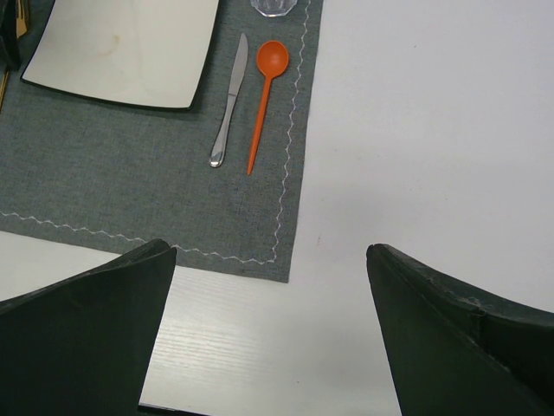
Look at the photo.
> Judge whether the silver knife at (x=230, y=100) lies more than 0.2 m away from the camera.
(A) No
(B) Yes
B
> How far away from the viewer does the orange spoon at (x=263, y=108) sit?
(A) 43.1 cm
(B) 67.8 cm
A
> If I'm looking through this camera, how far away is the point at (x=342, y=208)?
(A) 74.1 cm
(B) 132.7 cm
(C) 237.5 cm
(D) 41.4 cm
D
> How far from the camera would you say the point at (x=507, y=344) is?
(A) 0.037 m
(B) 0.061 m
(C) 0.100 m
B
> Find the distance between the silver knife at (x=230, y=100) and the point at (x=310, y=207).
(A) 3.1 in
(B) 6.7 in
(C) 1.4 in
B
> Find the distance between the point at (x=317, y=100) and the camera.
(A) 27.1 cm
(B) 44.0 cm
B
